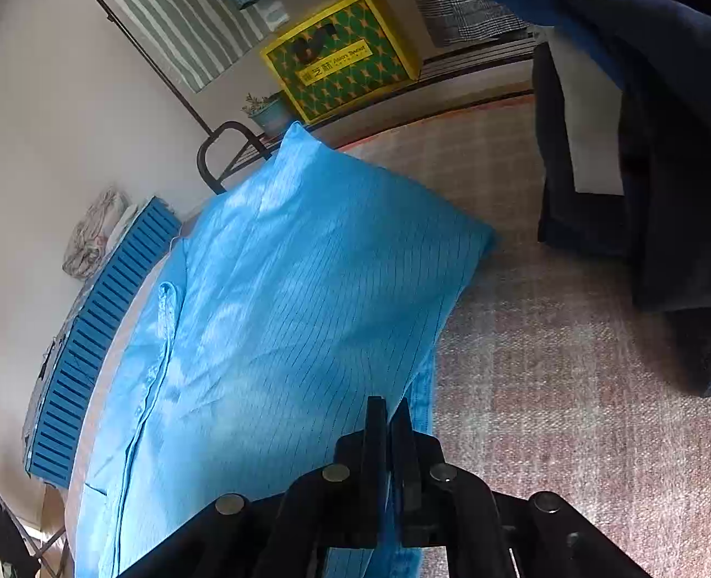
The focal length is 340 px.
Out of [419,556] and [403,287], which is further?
[403,287]

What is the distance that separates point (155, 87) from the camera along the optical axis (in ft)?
4.190

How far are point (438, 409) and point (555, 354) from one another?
0.059 meters

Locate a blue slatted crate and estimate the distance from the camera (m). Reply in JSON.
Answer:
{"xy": [97, 330], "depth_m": 1.502}

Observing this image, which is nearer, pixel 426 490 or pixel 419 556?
pixel 426 490

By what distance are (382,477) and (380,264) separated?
0.488 ft

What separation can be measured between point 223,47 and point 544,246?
103.5cm

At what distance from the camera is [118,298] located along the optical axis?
5.415 feet

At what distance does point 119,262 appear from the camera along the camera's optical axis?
5.527 feet

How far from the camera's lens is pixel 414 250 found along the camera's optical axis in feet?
0.662

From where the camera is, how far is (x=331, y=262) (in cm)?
24.1

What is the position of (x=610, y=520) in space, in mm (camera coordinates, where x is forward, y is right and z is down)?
(76, 93, 83)

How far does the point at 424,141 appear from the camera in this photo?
1.001 feet

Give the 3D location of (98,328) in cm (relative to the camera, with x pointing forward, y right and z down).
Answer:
(151.4, -146.0, 18.6)

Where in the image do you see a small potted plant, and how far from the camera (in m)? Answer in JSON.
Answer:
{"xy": [266, 109], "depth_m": 0.906}

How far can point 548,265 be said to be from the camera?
6.21 inches

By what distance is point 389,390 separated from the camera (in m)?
0.151

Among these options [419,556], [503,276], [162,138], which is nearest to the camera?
[419,556]

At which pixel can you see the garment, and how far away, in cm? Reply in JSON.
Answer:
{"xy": [278, 308], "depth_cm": 24.3}

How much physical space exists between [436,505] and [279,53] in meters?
0.952

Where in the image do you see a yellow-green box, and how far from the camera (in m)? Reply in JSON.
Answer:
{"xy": [338, 54], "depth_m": 0.681}
